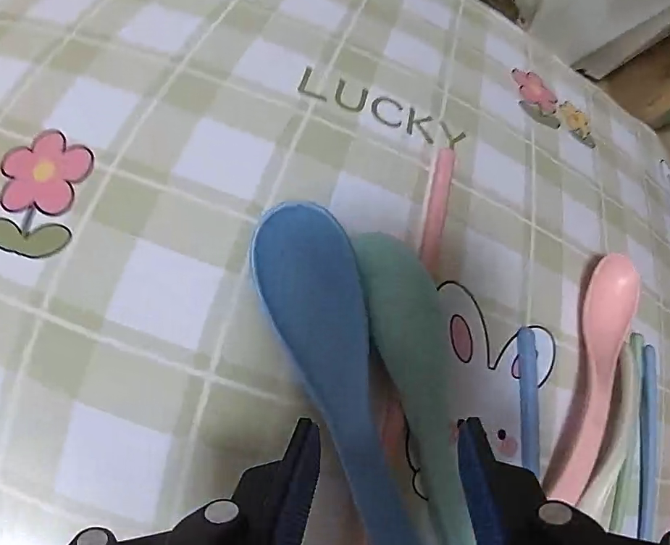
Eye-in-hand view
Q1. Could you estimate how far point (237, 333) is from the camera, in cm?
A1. Looks like 15.5 centimetres.

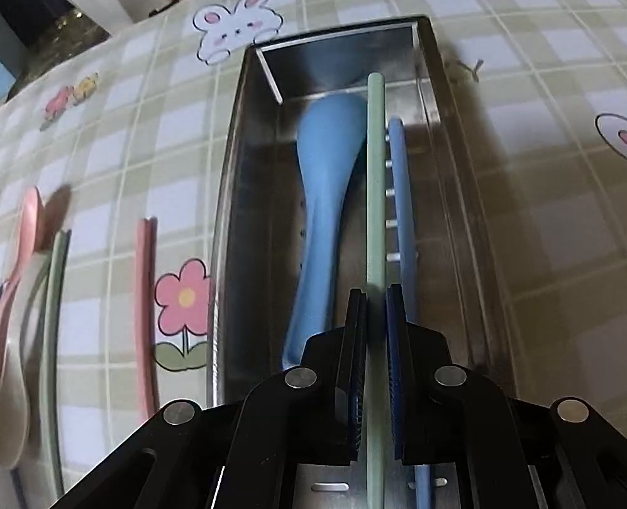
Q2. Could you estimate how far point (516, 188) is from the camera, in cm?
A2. Looks like 16.0 centimetres.

